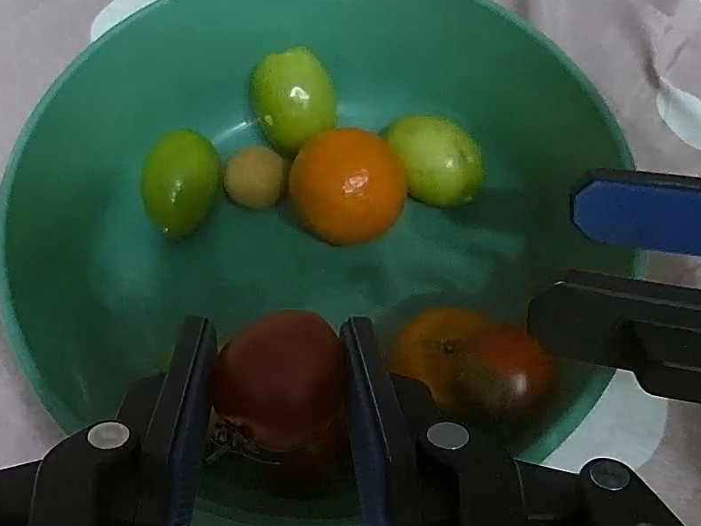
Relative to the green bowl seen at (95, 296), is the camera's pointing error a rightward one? yes
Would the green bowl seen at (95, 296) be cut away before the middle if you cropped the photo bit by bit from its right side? no
